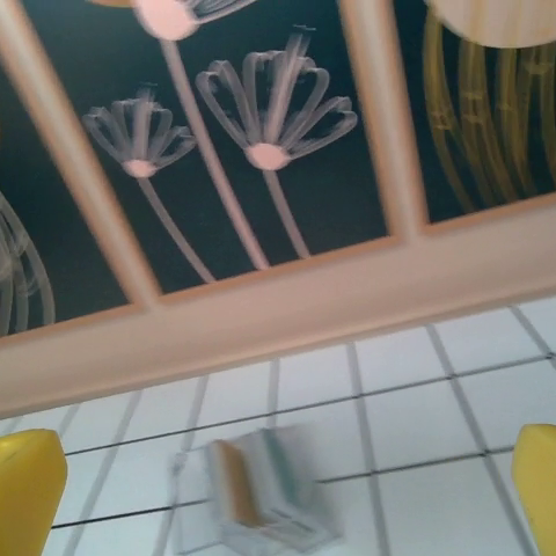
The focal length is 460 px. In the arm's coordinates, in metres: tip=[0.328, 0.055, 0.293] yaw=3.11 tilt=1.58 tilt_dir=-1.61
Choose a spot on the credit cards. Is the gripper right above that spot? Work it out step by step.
Credit cards: pixel (243, 487)
Going straight down, the gripper lands: below the picture
Error right in the picture ≈ -0.103 m
Error up in the picture ≈ 0.194 m
Picture right, in the arm's axes = (cos(yaw), sin(yaw)) = (cos(3.11), sin(3.11)) = (-1.000, 0.032)
Picture up, in the arm's axes = (-sin(yaw), cos(yaw)) = (-0.032, -1.000)
Move = error right * picture right + error up * picture up = -0.103 * (-1.000, 0.032) + 0.194 * (-0.032, -1.000) = (0.097, -0.197) m
New position = tip + move = (0.328, 0.055) + (0.097, -0.197) = (0.425, -0.142) m
Distance to move = sqrt(0.097^2 + (-0.197)^2) = 0.220 m
Lined up (within 0.02 m)? 0.220 >= 0.02, so no
